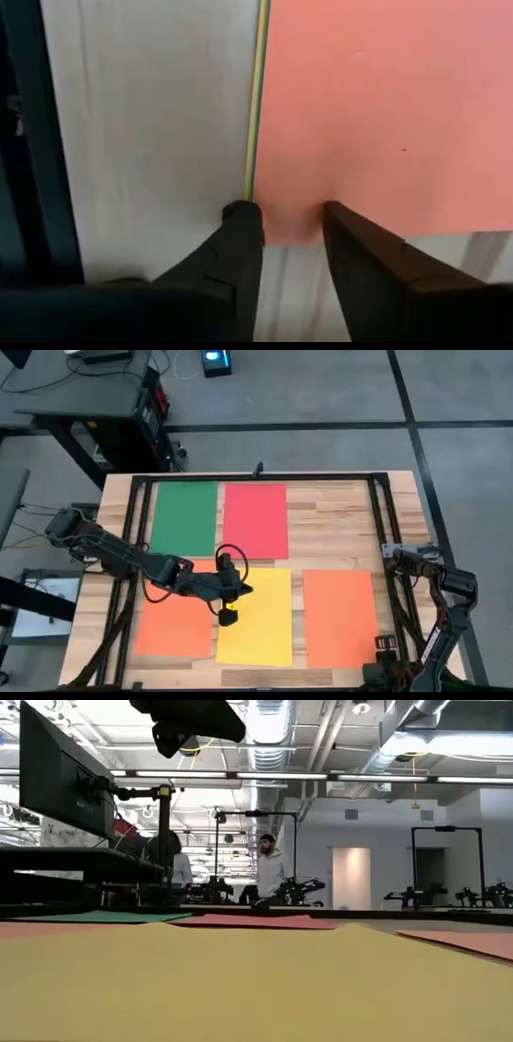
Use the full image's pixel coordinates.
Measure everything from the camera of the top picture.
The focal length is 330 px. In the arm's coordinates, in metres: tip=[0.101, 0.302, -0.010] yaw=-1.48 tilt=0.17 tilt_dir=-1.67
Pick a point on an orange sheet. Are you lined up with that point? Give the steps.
Orange sheet: at (419, 97)
Where the gripper would land: (295, 215)
Error right in the image ≈ 0.038 m
Error up in the image ≈ 0.038 m
Image right, in the arm's axes = (cos(yaw), sin(yaw)) = (cos(-1.48), sin(-1.48)) = (0.091, -0.996)
Image up, in the arm's axes = (-sin(yaw), cos(yaw)) = (0.996, 0.091)
Move = error right * image right + error up * image up = 0.038 * (0.091, -0.996) + 0.038 * (0.996, 0.091) = (0.041, -0.034) m
Target = tip + move = (0.101, 0.302) + (0.041, -0.034) = (0.142, 0.268) m
Distance to move = sqrt(0.041^2 + (-0.034)^2) = 0.053 m
Lined up (within 0.02 m)? 0.053 >= 0.02, so no
